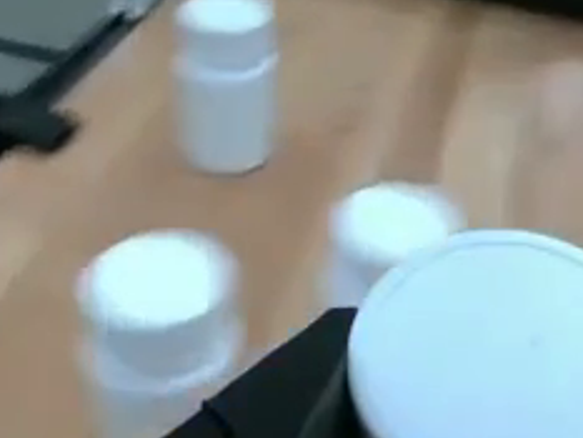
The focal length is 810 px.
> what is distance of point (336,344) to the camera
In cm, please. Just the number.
9.1
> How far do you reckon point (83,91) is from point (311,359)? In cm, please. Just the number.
34.0
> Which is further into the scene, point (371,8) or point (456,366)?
point (371,8)
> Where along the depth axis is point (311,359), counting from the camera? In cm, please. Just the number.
8.7
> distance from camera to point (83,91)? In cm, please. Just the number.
40.4
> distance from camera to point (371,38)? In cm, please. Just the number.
46.1
